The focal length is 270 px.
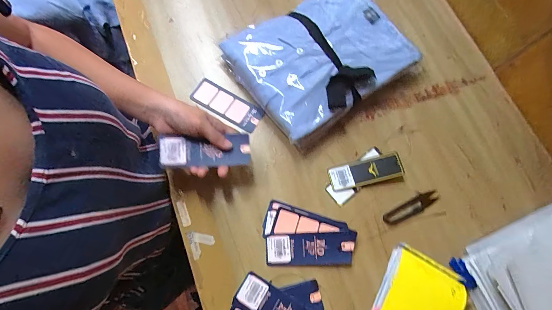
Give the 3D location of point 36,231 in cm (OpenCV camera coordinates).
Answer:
(-15.4, 4.9, 17.5)

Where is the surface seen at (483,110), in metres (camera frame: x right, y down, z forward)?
(0.366, -0.078, 0.478)

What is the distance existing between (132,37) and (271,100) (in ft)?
0.898

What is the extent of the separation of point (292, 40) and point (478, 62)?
346mm

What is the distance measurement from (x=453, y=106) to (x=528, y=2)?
188 millimetres

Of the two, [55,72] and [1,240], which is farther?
[55,72]

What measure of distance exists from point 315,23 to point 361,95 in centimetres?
14.1

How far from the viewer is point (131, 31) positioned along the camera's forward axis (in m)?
0.467

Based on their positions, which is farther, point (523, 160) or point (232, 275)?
point (523, 160)

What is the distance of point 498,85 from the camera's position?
1.612ft

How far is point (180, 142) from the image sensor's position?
36.6cm

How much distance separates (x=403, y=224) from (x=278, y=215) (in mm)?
192

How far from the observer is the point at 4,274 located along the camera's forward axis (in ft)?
0.529

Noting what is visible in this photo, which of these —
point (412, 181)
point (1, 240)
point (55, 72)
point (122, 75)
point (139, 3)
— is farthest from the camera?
point (139, 3)

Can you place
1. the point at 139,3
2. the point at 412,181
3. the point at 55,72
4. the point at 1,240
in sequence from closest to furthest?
the point at 1,240 → the point at 55,72 → the point at 412,181 → the point at 139,3

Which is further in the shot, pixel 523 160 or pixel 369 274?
pixel 523 160

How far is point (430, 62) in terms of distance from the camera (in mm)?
508

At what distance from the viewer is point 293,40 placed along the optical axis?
0.425m

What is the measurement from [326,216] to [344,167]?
0.082m

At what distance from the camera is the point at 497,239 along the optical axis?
40.1 cm

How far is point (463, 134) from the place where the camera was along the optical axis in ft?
1.515

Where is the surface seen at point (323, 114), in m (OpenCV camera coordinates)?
(0.070, -0.060, 0.403)

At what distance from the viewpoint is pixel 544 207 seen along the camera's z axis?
0.428m
